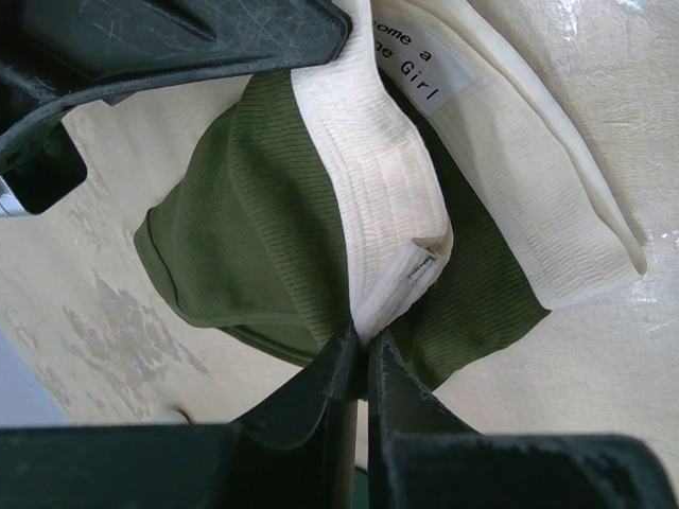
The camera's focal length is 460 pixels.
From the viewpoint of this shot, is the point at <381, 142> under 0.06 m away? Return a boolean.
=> false
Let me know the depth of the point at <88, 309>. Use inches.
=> 16.0
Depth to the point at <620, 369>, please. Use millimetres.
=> 178
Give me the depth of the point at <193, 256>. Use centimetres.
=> 24.8
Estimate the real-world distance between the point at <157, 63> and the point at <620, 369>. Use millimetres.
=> 201
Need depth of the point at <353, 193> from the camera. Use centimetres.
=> 14.1
